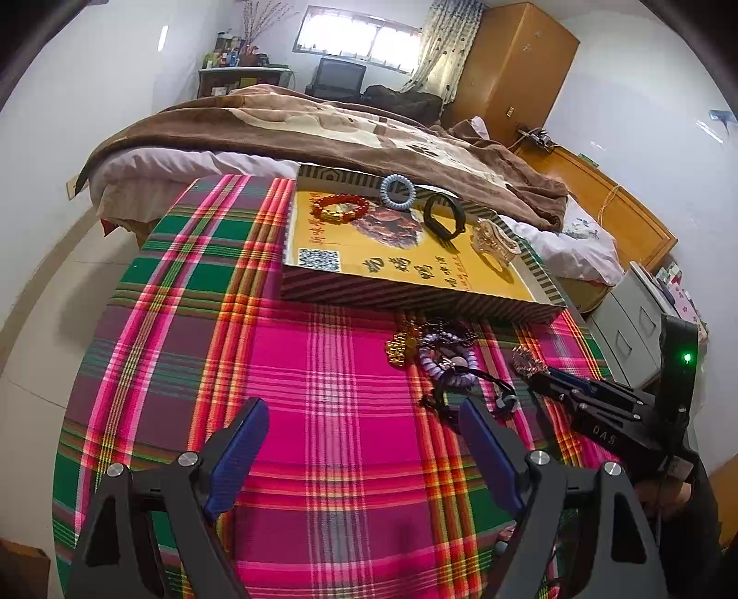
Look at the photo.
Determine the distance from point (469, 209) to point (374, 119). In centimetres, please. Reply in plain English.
In the real scene, point (469, 209) and point (374, 119) are separated by 137.4 cm, point to point.

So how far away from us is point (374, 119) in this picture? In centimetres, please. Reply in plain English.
From the viewpoint of this photo, point (374, 119) is 135.2 cm away.

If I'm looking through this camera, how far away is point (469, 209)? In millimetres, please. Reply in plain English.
The camera sees point (469, 209) at a depth of 421 mm.

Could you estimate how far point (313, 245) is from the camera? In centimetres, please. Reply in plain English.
The distance from the camera to point (313, 245) is 27.0 cm.

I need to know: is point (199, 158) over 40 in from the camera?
No.

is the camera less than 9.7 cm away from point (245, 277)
No.

